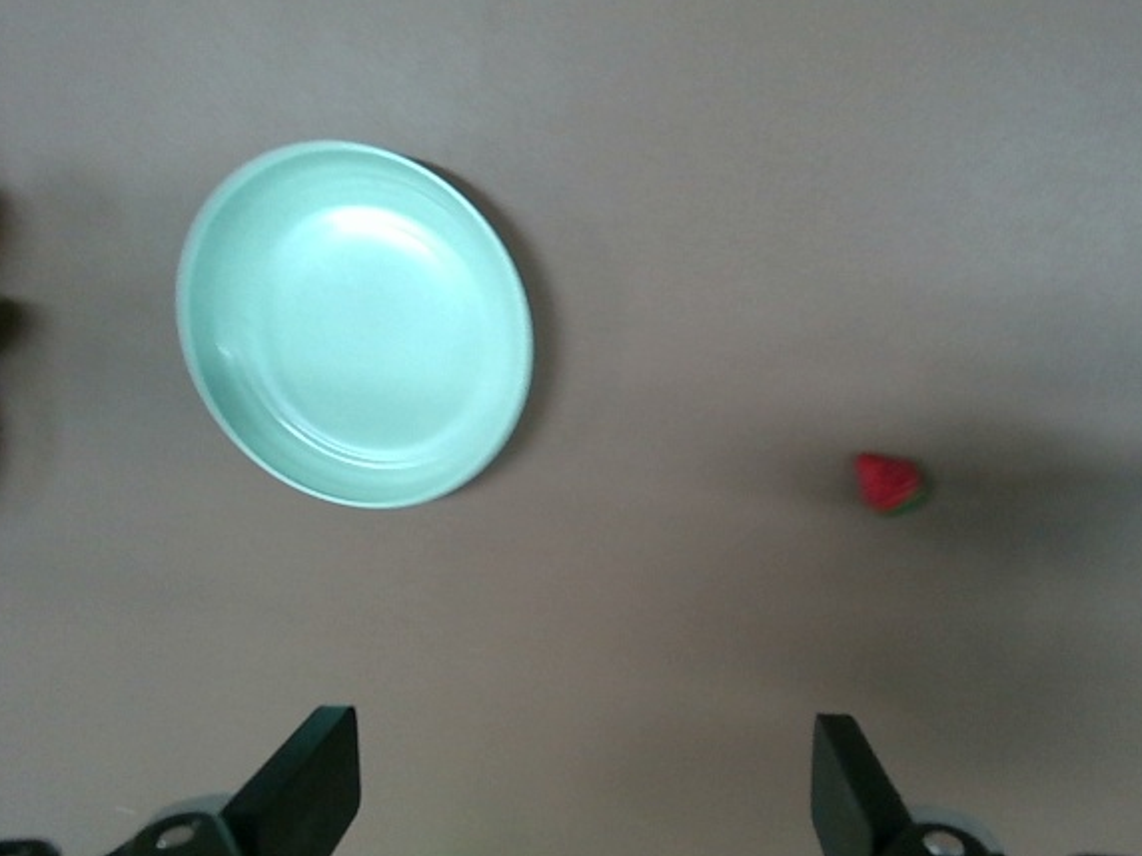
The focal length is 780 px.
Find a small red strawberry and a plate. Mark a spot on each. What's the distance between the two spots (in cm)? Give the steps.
Small red strawberry: at (893, 483), depth: about 41.8 cm
Plate: at (356, 324), depth: about 43.9 cm
Offset across the image: about 31.1 cm
Depth offset = 43.9 - 41.8 = 2.1 cm
Straight-line distance = sqrt(offset across the image^2 + depth offset^2) = sqrt(31.1^2 + 2.1^2) = 31.2 cm
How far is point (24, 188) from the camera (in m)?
0.44
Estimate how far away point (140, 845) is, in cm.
10.4
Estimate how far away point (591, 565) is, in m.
0.47
